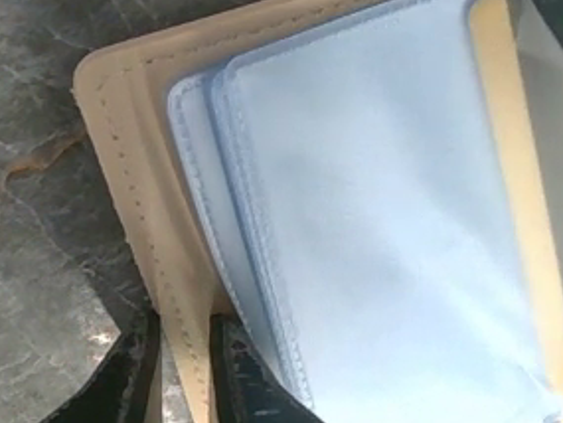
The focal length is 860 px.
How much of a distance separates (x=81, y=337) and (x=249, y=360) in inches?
1.58

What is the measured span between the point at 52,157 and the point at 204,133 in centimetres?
2.3

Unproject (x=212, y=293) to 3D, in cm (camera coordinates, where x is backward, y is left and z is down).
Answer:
(-14.3, 1.2, 1.4)

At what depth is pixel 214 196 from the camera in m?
0.133

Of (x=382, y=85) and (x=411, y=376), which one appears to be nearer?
(x=382, y=85)

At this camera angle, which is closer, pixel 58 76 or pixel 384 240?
pixel 58 76

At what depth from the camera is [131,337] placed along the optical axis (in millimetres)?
130

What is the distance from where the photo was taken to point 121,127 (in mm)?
126

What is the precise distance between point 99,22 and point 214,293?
4.9 cm

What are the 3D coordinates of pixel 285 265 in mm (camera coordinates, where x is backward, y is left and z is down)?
(-140, 0, 9)

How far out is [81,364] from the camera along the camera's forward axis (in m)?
0.150

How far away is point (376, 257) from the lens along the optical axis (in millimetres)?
142

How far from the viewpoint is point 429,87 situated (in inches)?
5.16

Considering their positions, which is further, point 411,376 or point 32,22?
point 411,376

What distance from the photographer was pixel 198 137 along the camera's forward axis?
0.421 feet

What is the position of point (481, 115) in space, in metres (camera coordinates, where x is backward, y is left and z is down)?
(-0.134, -0.030, -0.014)

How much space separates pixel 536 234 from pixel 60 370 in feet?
0.277

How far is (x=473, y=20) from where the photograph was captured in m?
0.126

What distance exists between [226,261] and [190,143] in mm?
22

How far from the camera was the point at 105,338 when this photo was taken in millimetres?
148

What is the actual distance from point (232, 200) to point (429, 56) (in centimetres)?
3.6
